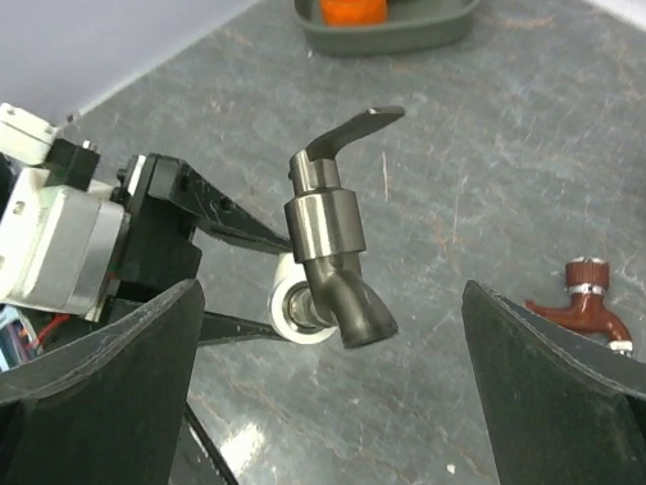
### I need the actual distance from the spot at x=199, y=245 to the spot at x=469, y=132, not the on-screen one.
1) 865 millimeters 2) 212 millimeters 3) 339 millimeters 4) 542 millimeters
3) 339 millimeters

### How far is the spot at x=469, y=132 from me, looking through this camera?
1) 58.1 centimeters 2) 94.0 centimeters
1) 58.1 centimeters

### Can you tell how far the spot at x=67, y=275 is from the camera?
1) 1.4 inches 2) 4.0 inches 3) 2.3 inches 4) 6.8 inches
4) 6.8 inches

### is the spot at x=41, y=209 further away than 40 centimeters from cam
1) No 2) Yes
1) No

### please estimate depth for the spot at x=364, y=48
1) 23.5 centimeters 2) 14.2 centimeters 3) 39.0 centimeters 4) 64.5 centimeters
4) 64.5 centimeters

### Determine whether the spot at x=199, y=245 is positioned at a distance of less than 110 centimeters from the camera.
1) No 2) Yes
2) Yes

